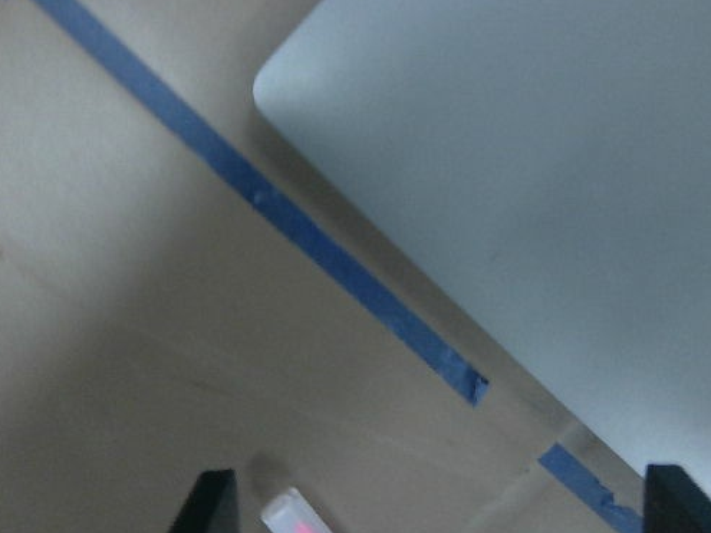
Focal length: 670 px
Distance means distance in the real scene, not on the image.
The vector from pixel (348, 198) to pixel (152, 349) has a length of 9 centimetres.
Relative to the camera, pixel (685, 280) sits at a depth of 22 centimetres.
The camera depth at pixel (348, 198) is 21 centimetres.
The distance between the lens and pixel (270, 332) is 23 centimetres.
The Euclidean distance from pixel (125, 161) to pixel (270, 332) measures 7 centimetres.
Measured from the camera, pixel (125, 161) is 22 centimetres away.
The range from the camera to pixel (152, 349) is 23 centimetres.
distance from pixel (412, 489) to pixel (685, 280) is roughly 12 centimetres
